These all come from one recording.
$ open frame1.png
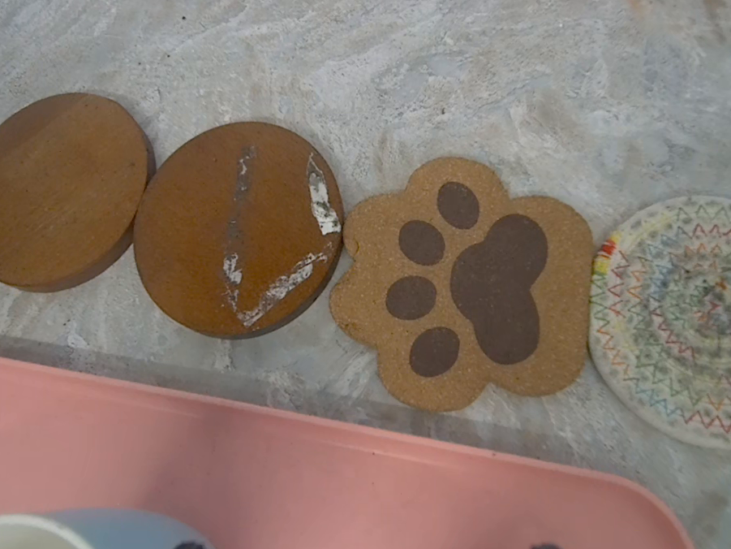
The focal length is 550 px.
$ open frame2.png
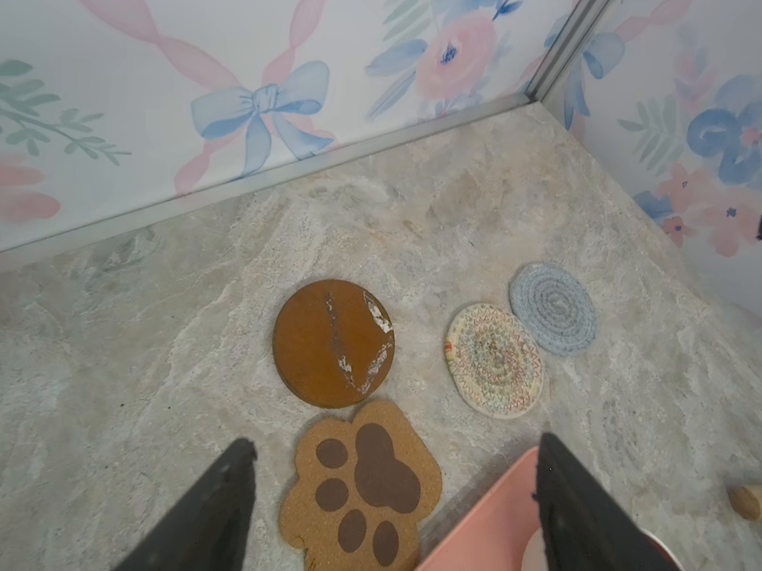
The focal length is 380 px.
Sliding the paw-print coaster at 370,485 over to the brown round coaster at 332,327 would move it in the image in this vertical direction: up.
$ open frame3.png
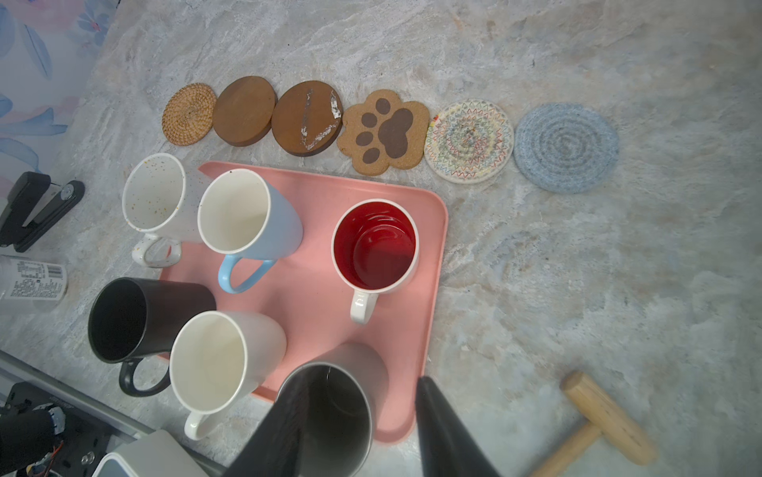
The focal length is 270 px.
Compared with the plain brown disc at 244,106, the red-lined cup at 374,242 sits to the right in the photo.
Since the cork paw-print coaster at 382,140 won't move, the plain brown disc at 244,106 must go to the right in the image to meet it.
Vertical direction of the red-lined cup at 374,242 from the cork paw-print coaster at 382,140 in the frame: down
